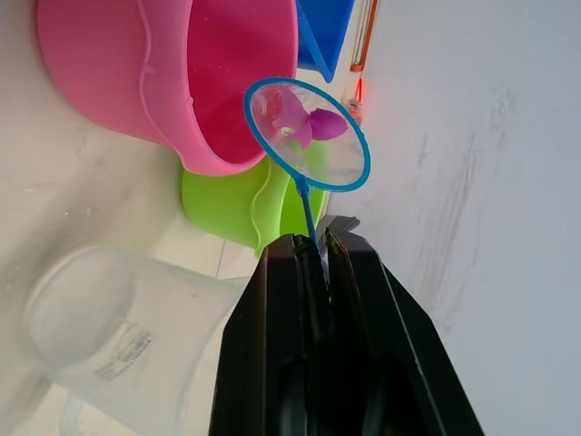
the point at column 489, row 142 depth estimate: 67.9 cm
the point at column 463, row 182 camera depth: 69.8 cm
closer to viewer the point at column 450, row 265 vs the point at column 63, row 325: the point at column 63, row 325
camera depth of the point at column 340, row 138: 20.2 cm
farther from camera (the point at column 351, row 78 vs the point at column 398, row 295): the point at column 351, row 78
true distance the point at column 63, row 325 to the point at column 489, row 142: 72.5 cm
